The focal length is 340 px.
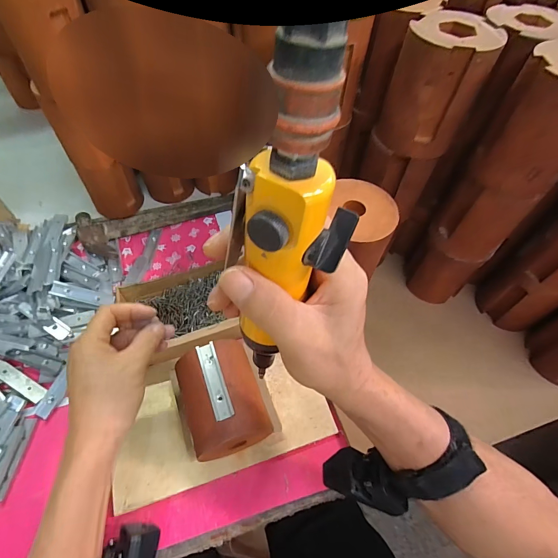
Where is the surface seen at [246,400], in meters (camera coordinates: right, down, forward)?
(-0.032, 0.120, 0.332)

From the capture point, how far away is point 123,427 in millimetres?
269

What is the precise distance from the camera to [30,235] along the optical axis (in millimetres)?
502

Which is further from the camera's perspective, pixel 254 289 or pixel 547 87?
pixel 547 87

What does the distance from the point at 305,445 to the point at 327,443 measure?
0.025 m

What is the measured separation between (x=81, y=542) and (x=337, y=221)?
0.281 m

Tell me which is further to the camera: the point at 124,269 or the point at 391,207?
the point at 124,269

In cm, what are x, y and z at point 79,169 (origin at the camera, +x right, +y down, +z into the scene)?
(-28.3, -15.5, 47.6)

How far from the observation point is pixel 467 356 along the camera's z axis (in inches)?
17.67

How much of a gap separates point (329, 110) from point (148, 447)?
384 mm

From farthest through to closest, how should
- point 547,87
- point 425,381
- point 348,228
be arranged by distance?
point 425,381, point 547,87, point 348,228

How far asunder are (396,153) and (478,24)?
0.384 feet

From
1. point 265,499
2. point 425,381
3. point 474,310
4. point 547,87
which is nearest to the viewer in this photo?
point 547,87

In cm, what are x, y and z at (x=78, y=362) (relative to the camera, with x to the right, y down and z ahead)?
(-16.2, 6.8, 26.9)

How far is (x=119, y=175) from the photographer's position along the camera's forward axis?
49.7 cm

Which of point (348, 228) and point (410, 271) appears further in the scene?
point (410, 271)

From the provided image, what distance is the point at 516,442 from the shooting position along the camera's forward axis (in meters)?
1.035

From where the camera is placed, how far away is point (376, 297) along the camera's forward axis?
49.2 centimetres

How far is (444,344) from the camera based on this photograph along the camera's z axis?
1.498 ft

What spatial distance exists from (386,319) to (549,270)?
18.9 cm

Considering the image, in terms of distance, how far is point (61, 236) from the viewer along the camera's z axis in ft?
1.658

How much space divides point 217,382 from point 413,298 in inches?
12.41

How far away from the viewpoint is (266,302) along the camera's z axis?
0.163 metres
